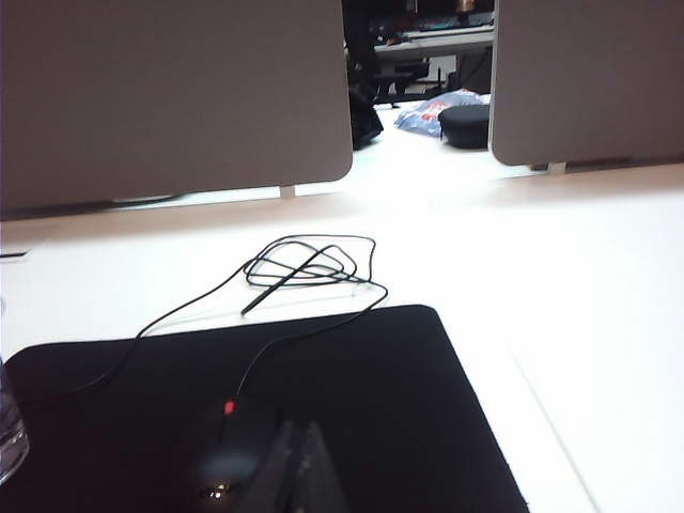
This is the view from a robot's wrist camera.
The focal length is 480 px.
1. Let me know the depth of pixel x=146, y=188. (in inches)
28.2 inches
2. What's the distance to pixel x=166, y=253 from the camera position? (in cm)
58.6 centimetres
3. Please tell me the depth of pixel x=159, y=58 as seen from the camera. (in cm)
62.8 centimetres
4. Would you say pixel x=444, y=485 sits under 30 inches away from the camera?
Yes
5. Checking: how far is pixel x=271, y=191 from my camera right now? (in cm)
77.4 centimetres
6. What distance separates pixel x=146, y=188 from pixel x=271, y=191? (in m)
0.183 metres
